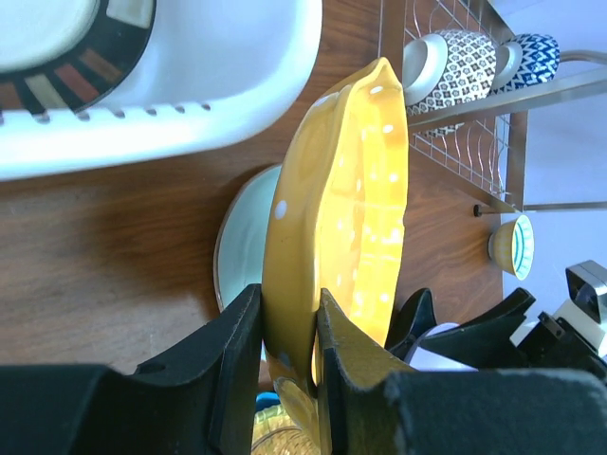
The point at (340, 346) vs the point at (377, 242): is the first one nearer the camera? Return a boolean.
true

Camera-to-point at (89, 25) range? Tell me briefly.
Roughly 9.2 inches from the viewpoint.

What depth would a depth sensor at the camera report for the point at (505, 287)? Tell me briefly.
Close to 31.1 inches.

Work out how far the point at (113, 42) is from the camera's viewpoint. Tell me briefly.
Looks like 9.4 inches.

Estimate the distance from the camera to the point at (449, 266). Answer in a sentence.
That's 24.2 inches.

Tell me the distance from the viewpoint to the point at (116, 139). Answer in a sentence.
The point at (116, 139) sits about 5.1 inches away.

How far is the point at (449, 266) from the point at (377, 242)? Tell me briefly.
15.8 inches

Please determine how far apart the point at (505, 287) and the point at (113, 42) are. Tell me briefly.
roughly 32.1 inches

